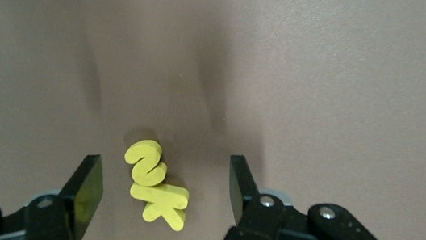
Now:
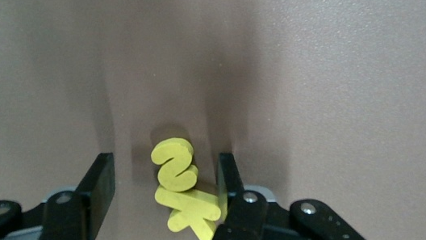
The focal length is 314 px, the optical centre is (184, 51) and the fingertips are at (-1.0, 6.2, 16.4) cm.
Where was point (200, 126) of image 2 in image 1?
[167, 128]
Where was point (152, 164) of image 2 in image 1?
[126, 164]
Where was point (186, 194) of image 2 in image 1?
[157, 188]
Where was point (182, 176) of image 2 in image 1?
[153, 172]
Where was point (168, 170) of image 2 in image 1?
[140, 168]
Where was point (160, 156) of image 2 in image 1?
[133, 156]
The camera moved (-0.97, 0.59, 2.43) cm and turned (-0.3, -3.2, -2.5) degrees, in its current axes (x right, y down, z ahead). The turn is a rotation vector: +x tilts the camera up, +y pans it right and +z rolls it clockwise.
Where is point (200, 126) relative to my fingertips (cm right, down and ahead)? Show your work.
Same point in image 1: (167, 128)
Lens distortion: small
With the camera's turn undone = (167, 128) rotated by (0.3, 3.2, 2.5) degrees = (181, 126)
Shift in x = 181 - 200 = -19 px
Pixels from centre = 181 - 184 = -3 px
Depth = (focal length * move right - pixels from centre * move ahead) / shift = (314 * (-0.97) - (-3) * 2.43) / (-19) = (-304.58 - (-7.29)) / (-19) = -297.29 / (-19) = 15.6 cm
Right of the camera = (x - centre x) * depth / focal length = (200 - 184) * 15.6 / 314 = 0.8 cm
Down from the camera = (y - centre y) * depth / focal length = (126 - 51) * 15.6 / 314 = 3.7 cm
From the fingertips = (right, down, depth) - fingertips = (0.8, 3.7, 15.6) - (-1.0, 6.2, 16.4) = (1.8, -2.5, -0.8) cm
If I closed now, would that point be between the fingertips? no
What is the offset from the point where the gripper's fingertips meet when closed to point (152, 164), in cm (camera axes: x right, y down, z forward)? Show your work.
Same point in image 1: (126, 164)
Lens distortion: small
With the camera's turn undone = (126, 164) rotated by (0.3, 3.2, 2.5) degrees = (139, 159)
Shift in x = 139 - 152 = -13 px
Pixels from centre = 139 - 184 = -45 px
Depth = (focal length * move right - pixels from centre * move ahead) / shift = (314 * (-0.97) - (-45) * 2.43) / (-13) = (-304.58 - (-109.35)) / (-13) = -195.23 / (-13) = 15.0 cm
Right of the camera = (x - centre x) * depth / focal length = (152 - 184) * 15.0 / 314 = -1.5 cm
Down from the camera = (y - centre y) * depth / focal length = (164 - 51) * 15.0 / 314 = 5.4 cm
From the fingertips = (right, down, depth) - fingertips = (-1.5, 5.4, 15.0) - (-1.0, 6.2, 16.4) = (-0.5, -0.8, -1.4) cm
If I closed now, would that point be between the fingertips? yes
